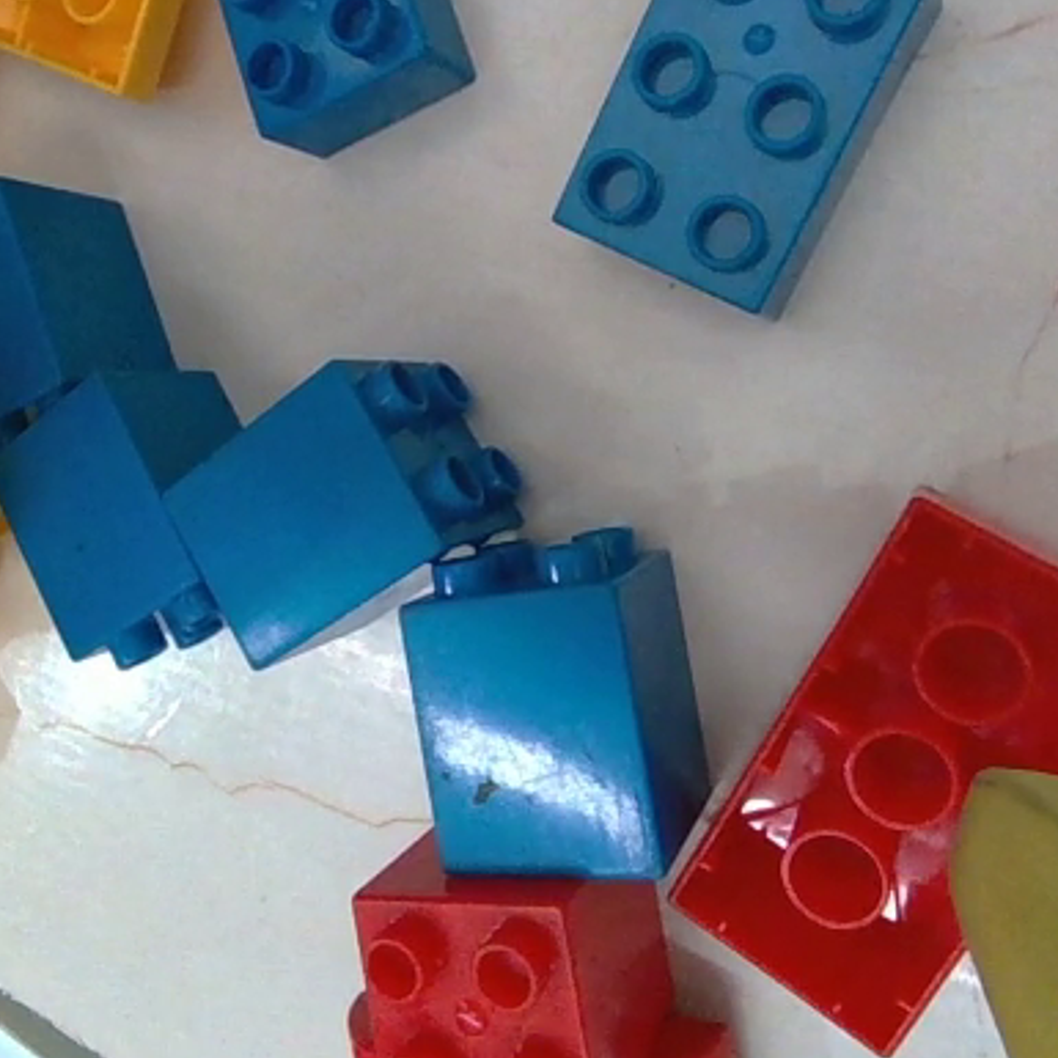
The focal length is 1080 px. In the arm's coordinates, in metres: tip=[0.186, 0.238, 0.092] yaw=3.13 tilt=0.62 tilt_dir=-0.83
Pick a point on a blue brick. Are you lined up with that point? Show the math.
Blue brick: pixel (787, 20)
Spot straight below the gripper: (593, 686)
Offset right in the picture ≈ 0.022 m
Offset up in the picture ≈ 0.085 m
Picture right, in the arm's axes = (cos(yaw), sin(yaw)) = (cos(3.13), sin(3.13)) = (-1.000, 0.012)
Picture up, in the arm's axes = (-sin(yaw), cos(yaw)) = (-0.012, -1.000)
Move = offset right × picture right + offset up × picture up = 0.022 × (-1.000, 0.012) + 0.085 × (-0.012, -1.000) = (-0.023, -0.085) m
New position = tip + move = (0.186, 0.238) + (-0.023, -0.085) = (0.163, 0.153) m
Distance to move = √((-0.023)² + (-0.085)²) = 0.088 m
Lined up (within 0.02 m)? 0.088 ≥ 0.02, so no
